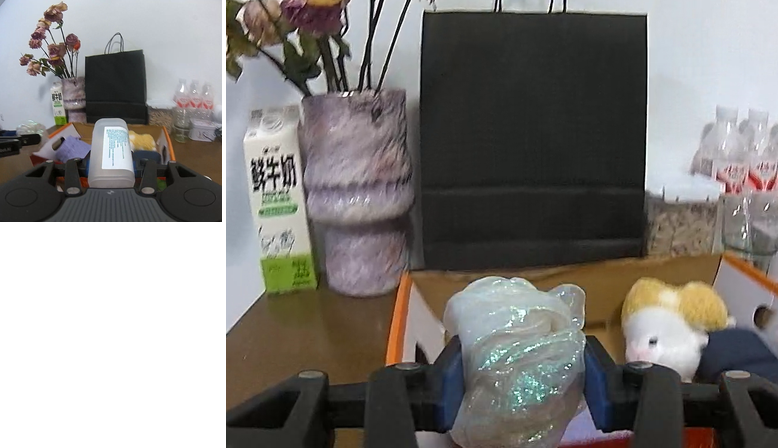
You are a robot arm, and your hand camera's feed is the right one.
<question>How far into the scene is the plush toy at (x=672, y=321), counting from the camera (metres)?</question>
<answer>approx. 0.347 metres</answer>
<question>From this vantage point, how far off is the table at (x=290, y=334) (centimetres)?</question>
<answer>approx. 43.5 centimetres</answer>
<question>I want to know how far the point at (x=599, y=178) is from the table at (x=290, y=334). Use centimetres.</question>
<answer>approx. 38.4 centimetres</answer>
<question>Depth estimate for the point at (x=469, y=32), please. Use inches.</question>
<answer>approx. 18.1 inches</answer>
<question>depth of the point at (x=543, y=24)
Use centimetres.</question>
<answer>approx. 45.9 centimetres</answer>
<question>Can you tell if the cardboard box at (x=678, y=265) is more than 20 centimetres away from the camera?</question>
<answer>yes</answer>
